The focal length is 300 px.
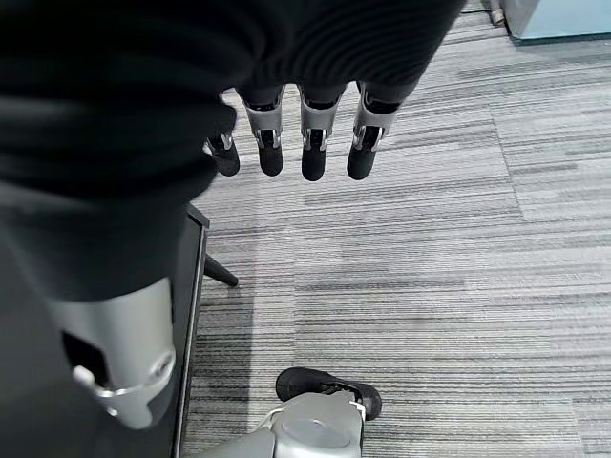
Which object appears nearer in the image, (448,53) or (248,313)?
(248,313)

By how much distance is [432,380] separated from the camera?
52.3cm

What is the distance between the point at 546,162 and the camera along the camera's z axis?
2.002ft

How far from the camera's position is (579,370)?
483 mm

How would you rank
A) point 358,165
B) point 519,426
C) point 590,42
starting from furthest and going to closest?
point 590,42 → point 519,426 → point 358,165

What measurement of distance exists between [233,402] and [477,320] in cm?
47.3

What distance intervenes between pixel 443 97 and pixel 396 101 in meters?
0.744

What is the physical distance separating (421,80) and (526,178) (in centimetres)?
34.1

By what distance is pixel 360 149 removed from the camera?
0.162 m

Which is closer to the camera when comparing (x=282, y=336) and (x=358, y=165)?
(x=358, y=165)

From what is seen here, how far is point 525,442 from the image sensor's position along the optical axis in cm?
46.9

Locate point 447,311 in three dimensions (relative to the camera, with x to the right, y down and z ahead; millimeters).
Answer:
(285, 124, 552)

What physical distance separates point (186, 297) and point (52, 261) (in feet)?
1.135

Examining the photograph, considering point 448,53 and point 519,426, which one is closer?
point 519,426

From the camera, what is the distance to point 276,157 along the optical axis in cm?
18.8

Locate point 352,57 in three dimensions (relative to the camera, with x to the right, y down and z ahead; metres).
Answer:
(0.015, -0.046, 0.075)

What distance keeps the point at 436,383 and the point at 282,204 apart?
0.466 m

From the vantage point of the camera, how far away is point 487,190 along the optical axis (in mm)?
614

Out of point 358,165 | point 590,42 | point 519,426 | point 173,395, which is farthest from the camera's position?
point 590,42

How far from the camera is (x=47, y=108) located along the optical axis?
0.047m

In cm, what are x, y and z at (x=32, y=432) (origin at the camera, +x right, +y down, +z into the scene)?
(-16.8, 12.3, 19.5)

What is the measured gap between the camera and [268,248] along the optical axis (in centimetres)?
67.1
